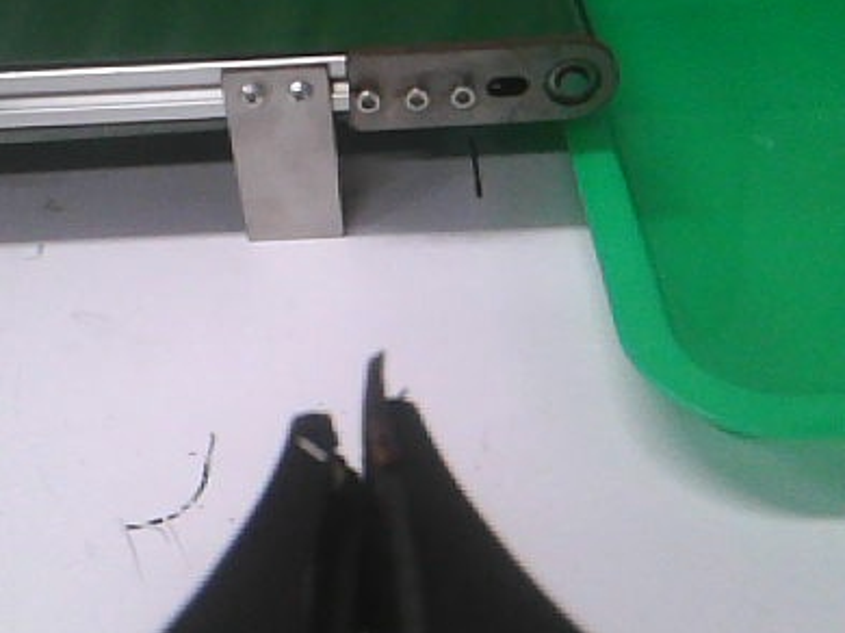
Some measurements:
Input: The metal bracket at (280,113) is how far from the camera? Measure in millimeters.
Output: 334 millimeters
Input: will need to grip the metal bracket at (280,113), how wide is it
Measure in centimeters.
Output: 3.2 centimeters
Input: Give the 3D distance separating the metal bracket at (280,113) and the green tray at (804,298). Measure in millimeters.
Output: 170 millimeters
